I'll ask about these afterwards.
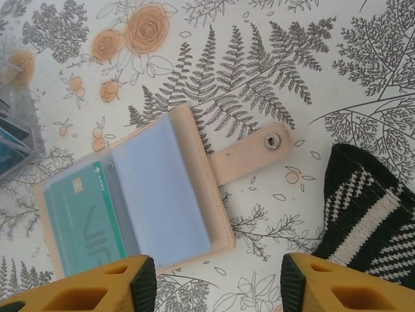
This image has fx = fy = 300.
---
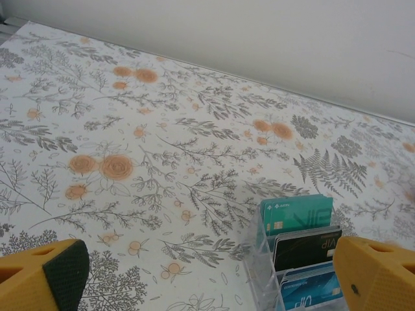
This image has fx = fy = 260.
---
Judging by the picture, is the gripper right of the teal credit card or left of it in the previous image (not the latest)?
Right.
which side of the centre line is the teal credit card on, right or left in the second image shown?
Right.
